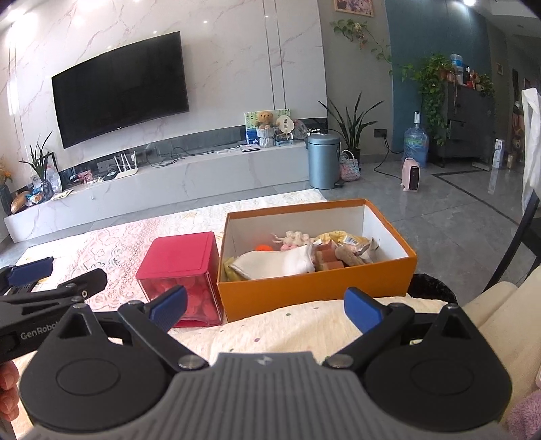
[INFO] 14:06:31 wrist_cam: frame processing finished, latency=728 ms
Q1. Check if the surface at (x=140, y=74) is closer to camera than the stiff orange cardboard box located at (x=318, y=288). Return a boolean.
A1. false

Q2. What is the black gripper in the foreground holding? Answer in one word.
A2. Nothing

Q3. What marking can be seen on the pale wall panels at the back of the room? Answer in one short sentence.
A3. The pale panels have thin grey marble-like veins.

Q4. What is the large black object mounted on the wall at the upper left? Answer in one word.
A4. Television

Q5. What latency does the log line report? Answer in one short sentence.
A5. The reported latency is 728 ms.

